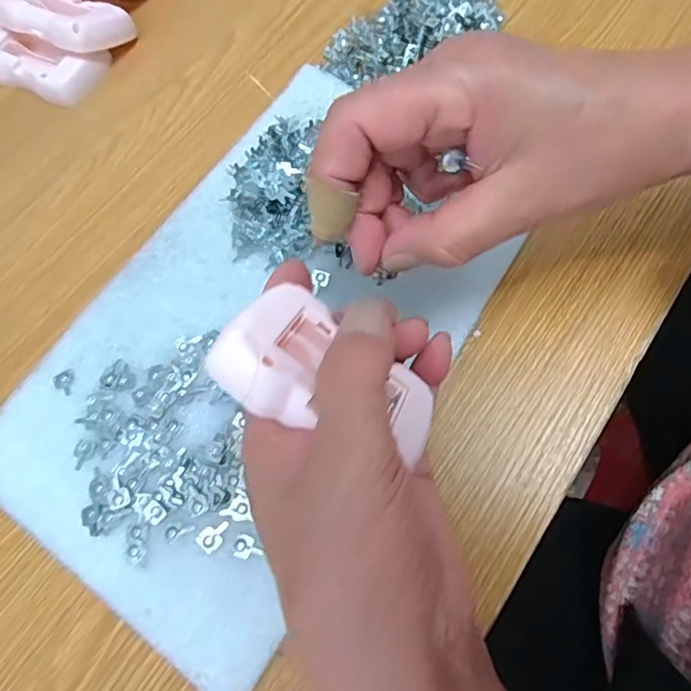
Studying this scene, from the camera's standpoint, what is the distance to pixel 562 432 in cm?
26.8

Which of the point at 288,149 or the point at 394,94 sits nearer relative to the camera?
the point at 394,94

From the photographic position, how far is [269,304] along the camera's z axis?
20.9cm

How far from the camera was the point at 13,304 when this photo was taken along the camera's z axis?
33.3 cm

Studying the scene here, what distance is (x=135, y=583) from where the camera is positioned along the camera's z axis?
0.876 feet

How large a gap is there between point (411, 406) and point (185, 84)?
11.73 inches

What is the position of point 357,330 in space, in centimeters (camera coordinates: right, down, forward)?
(0.5, -0.6, 18.8)

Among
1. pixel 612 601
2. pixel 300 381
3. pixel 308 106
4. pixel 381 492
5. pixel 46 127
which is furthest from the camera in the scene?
pixel 46 127

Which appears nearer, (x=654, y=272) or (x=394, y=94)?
(x=394, y=94)

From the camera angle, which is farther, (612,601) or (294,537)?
(612,601)

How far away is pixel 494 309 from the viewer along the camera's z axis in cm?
29.4

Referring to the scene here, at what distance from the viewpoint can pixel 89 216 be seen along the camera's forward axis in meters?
0.350

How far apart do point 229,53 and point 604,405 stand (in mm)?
344

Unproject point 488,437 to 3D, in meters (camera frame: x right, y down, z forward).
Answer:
(0.072, 0.045, 0.273)

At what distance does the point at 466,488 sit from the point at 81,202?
0.945ft

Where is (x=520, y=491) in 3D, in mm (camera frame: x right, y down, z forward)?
(85, 70, 264)

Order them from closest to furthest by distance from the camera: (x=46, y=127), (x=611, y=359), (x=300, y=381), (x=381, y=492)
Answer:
(x=381, y=492) < (x=300, y=381) < (x=611, y=359) < (x=46, y=127)

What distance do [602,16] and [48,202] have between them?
0.398 m

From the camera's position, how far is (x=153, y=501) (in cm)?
27.6

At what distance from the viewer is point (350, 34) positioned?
0.362 metres

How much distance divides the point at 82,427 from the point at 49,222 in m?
0.140

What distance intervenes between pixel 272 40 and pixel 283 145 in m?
0.123

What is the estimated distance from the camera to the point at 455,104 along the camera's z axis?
6.59 inches
